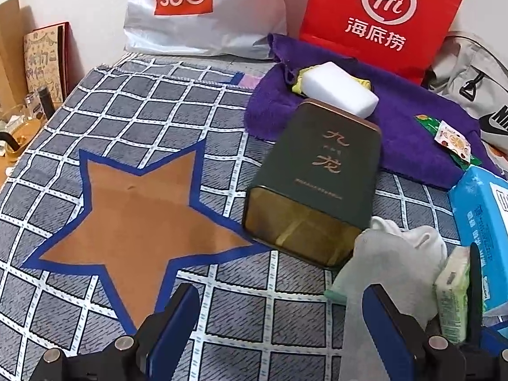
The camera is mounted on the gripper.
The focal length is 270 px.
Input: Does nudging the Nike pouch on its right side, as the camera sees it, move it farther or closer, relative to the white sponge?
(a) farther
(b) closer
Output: (b)
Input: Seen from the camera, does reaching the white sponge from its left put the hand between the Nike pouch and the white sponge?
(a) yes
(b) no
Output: (b)
